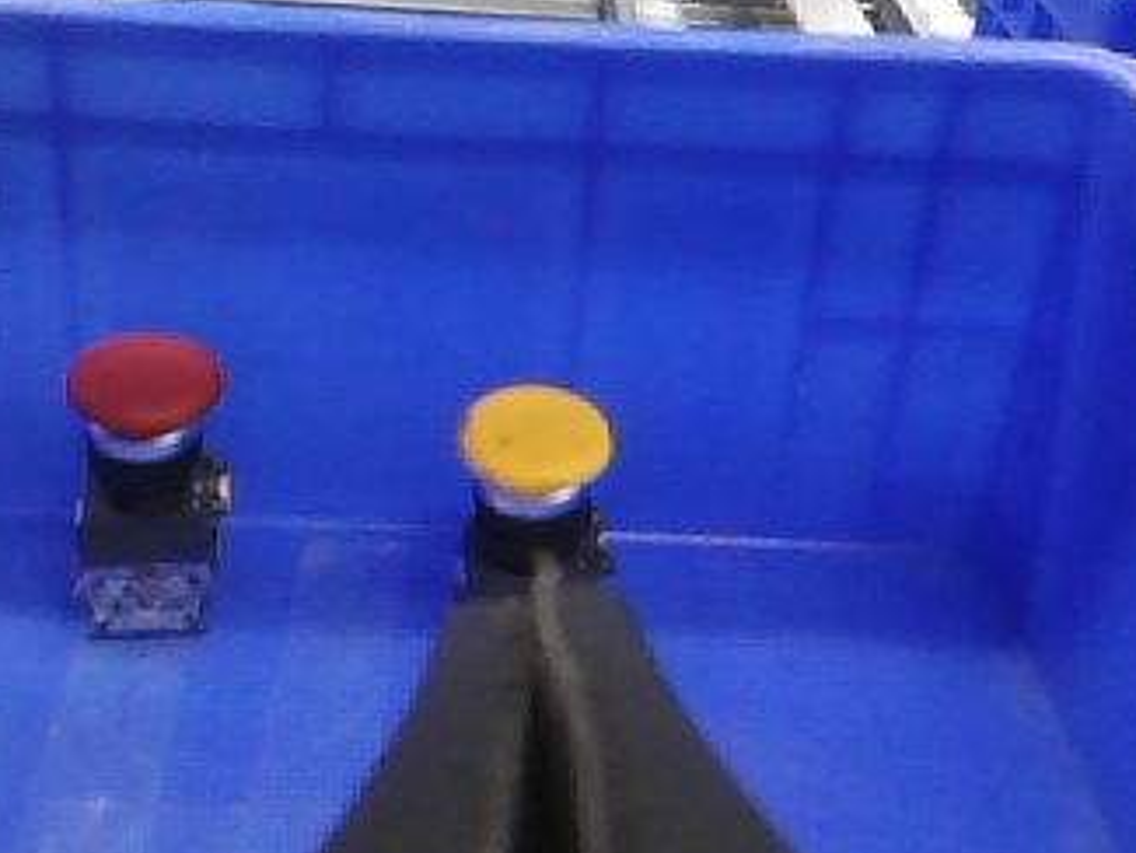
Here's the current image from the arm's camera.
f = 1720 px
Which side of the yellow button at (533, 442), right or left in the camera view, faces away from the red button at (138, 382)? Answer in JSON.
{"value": "right"}

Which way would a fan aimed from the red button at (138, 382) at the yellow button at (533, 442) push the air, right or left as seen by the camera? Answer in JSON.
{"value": "right"}

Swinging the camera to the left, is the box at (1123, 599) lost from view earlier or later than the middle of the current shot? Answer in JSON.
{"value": "earlier"}

